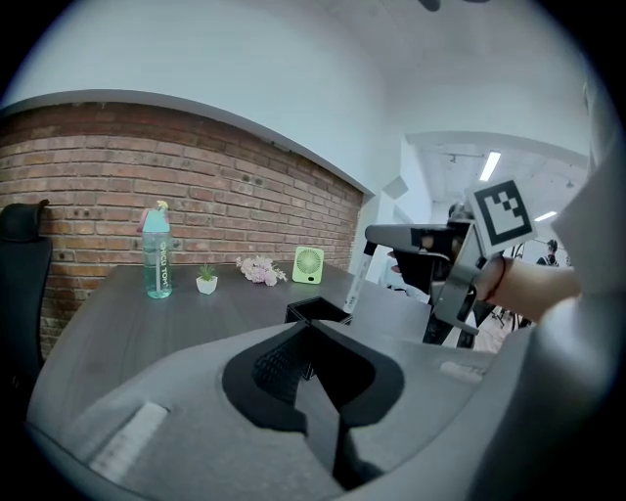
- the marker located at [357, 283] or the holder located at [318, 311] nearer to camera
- the marker
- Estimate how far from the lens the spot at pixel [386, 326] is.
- ~41.6 centimeters
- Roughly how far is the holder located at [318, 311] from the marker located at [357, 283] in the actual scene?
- ~13.7 centimeters
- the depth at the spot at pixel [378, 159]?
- ~124.1 centimeters
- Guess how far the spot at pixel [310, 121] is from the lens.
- ~66.9 centimeters
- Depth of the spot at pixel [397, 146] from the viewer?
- ~112.8 centimeters
